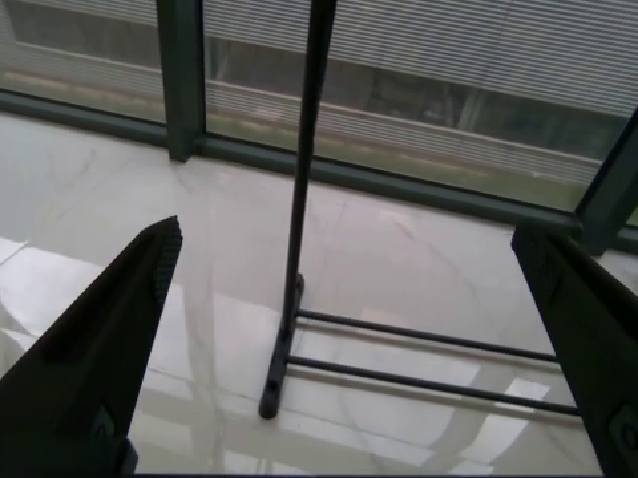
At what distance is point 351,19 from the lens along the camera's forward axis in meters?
1.348

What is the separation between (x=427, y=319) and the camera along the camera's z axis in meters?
1.139

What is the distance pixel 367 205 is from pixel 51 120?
124.3 centimetres

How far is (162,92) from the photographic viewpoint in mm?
1428

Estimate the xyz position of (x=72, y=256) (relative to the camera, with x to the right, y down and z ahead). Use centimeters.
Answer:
(-64.0, 4.6, 110.4)

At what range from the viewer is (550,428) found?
948mm

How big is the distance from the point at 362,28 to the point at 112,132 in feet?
3.226

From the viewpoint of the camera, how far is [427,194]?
1.546 metres

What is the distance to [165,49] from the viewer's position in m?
1.351

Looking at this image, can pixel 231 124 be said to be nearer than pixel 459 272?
No

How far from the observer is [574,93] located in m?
1.359

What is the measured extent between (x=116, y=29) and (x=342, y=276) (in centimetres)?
115.7

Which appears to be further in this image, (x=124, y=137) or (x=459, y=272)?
(x=124, y=137)

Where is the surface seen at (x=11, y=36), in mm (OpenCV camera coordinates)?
(-1130, -745, 1552)

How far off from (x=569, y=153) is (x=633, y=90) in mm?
241

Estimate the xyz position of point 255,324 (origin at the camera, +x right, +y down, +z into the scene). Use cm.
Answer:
(-15.3, 20.5, 103.8)

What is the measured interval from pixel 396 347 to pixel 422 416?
0.177 metres

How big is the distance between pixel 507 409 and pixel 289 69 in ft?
3.927

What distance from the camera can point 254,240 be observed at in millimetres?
1276

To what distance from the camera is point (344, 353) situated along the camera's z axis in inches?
40.09
